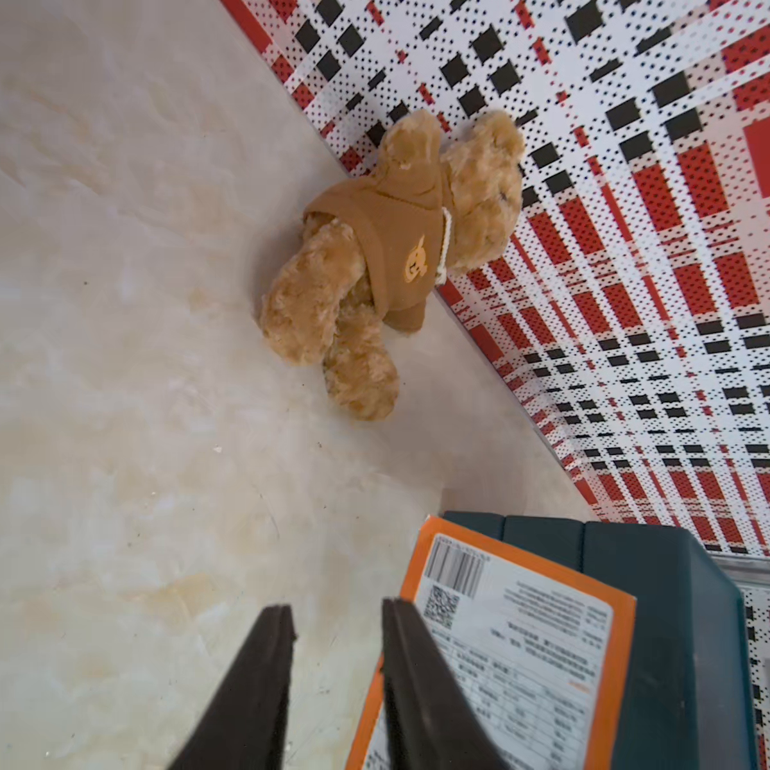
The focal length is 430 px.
(1) My fingers need to get to the brown teddy bear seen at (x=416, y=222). Left or right, up or down, forward or back, by how much each? In cm, please. Don't use digits.
Solution: Seven centimetres right; three centimetres up; thirty-two centimetres forward
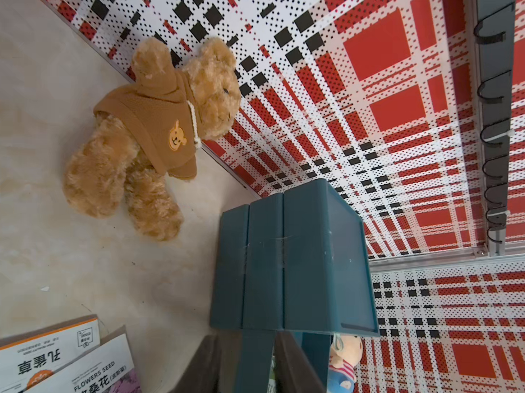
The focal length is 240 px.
(2) My fingers need to get to the plush doll seen at (x=155, y=116). Left or right, up or down, forward or back, by how much each? In cm, please. Don't use digits.
Solution: Twelve centimetres left; five centimetres up; twenty-seven centimetres forward
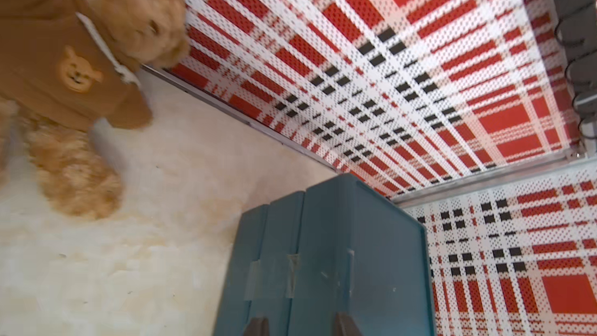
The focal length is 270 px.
(3) My fingers need to get to the brown teddy bear. Left or right, up or down, forward or back, by how much each? In cm, please. Don't use digits.
Solution: Twenty-three centimetres left; seven centimetres up; twenty centimetres forward
